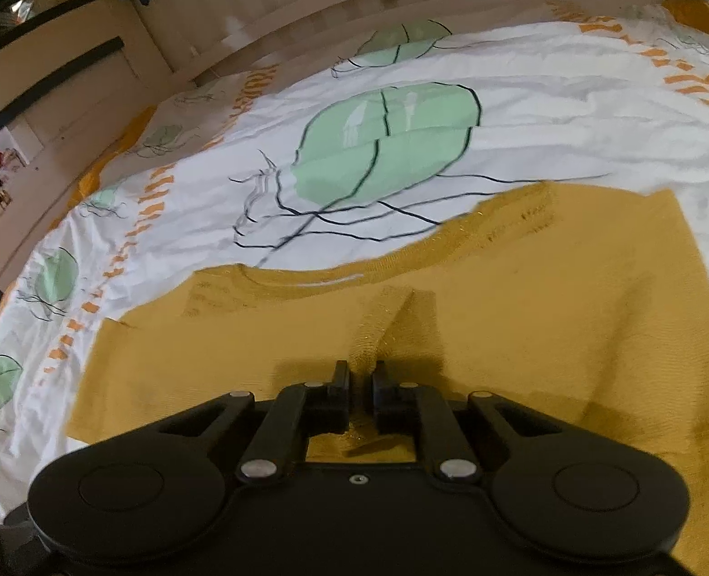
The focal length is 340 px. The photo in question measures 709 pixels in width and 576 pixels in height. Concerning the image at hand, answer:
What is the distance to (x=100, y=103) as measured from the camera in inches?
31.23

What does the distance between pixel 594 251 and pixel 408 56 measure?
1.953 feet

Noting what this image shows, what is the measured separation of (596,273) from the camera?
5.13 inches

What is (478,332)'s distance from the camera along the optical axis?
0.14m

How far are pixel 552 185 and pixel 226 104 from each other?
90.5cm

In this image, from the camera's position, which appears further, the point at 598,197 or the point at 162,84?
the point at 162,84

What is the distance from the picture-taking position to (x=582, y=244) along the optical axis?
5.65 inches

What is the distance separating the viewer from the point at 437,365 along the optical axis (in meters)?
0.14

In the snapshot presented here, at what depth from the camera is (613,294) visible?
0.12m

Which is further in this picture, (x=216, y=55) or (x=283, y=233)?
(x=216, y=55)

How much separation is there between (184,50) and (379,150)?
4.033 feet

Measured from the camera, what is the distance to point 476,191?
8.64 inches

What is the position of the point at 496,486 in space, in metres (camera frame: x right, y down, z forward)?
(0.025, 0.035, 0.049)

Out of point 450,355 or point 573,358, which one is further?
point 450,355

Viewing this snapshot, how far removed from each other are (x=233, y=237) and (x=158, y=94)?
3.765 feet

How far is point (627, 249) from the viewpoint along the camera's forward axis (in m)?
0.13

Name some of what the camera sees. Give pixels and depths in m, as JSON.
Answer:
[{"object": "sweater", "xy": [538, 312], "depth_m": 0.136}]

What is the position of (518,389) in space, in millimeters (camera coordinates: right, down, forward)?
(66, 41, 120)
